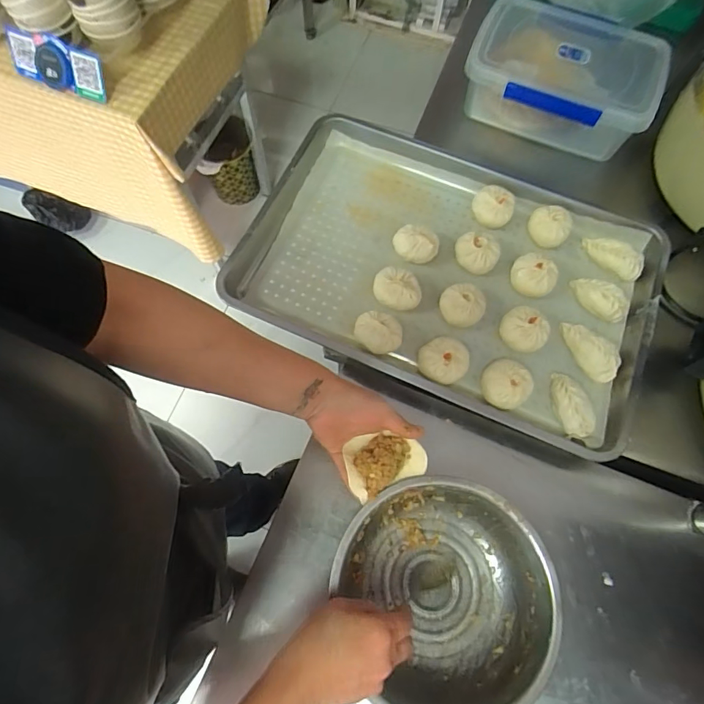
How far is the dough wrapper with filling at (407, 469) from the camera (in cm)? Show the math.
Endpoints: (344, 466), (427, 466)
Real span: about 9.4 cm
Span in pixels = 427 - 344 = 83 px
Focal length: about 440 px
Depth = focal length * real span / span in pixels = 440 * 9.4 / 83 = 49.8 cm
